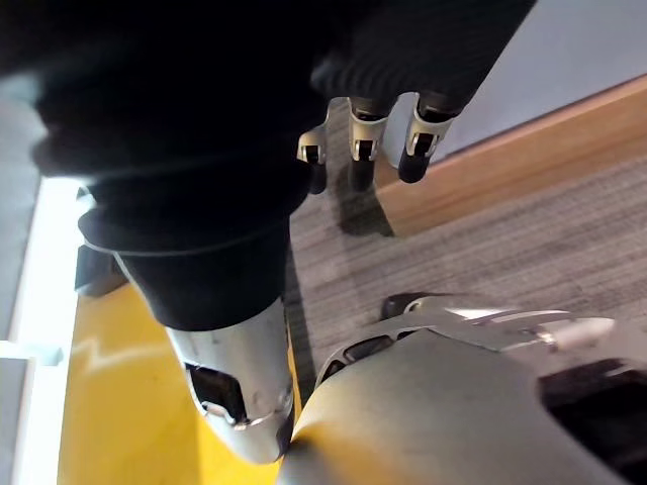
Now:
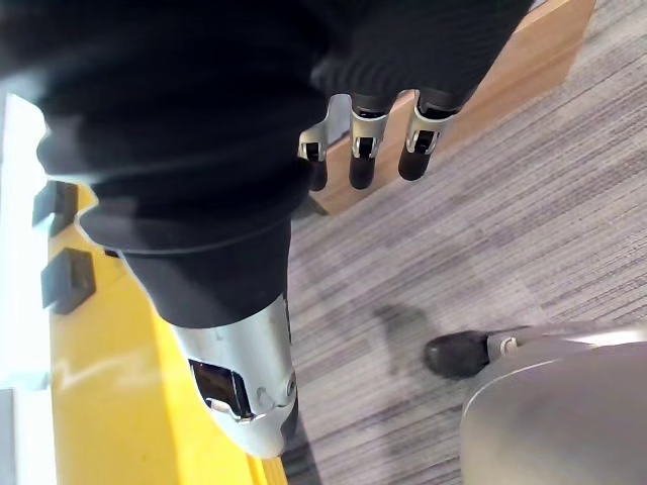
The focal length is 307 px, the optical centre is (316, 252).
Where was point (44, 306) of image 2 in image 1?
[77, 287]
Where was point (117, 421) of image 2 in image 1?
[139, 431]
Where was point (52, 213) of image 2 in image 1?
hidden
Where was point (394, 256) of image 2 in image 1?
[467, 298]
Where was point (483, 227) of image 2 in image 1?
[582, 286]
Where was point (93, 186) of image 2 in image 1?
on the gripper
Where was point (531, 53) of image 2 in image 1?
out of view
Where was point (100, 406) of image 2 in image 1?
[122, 409]
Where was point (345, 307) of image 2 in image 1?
hidden
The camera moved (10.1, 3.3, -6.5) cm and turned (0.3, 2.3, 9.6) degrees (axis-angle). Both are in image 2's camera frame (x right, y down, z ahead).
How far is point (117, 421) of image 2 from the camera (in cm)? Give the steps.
Match in image 1: (139, 431)
Lens distortion: small
Corrected for the turn = (139, 431) rotated by (-0.3, -2.3, -9.6) degrees = (155, 466)
Shift in y = 466 - 421 = 45 px
Pixels from centre = 466 - 252 = 214 px
Depth = (focal length * move down - pixels from centre * move ahead) / shift = (307 * 3.3 - 214 * (-6.5)) / 45 = (1013.1 - (-1391)) / 45 = 2404.1 / 45 = 53.4 cm
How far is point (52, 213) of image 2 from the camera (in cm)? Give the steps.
Match in image 1: hidden, so can't triangulate
Depth by eye ≈ 71.3 cm
